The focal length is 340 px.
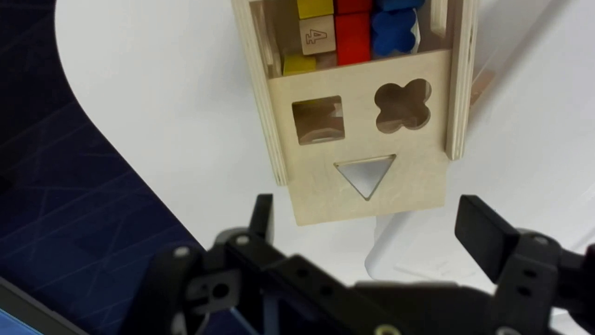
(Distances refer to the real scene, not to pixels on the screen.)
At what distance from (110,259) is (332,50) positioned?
1598 mm

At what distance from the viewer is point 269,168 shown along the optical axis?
15.64 inches

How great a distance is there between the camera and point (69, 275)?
1595 mm

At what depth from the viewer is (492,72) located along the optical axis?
0.32 metres

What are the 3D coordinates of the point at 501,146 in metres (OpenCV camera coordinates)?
(0.178, -0.020, 0.300)

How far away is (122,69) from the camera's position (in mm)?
335

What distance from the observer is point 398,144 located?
25.6 cm

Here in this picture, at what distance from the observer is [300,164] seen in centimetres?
26.0

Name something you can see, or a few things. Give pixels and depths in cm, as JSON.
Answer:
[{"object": "red block", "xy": [353, 37], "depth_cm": 29.1}, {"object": "plain block", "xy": [319, 36], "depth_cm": 29.7}, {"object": "wooden toy box", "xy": [461, 93], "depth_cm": 23.3}, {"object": "blue block", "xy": [393, 32], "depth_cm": 28.0}, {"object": "lid", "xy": [367, 147], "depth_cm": 25.7}]

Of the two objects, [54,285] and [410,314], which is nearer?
[410,314]

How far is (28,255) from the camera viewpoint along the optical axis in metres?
1.52

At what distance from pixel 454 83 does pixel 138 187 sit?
4.312 feet

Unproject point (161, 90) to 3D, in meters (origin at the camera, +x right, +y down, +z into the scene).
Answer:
(-0.140, -0.079, 0.346)

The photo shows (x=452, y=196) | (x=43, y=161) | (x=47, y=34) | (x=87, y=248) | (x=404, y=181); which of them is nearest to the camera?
(x=404, y=181)

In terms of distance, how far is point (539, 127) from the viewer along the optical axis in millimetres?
289

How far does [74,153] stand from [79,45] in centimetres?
110.8

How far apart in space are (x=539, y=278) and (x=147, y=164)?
389 millimetres

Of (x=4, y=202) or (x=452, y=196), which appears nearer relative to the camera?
(x=452, y=196)
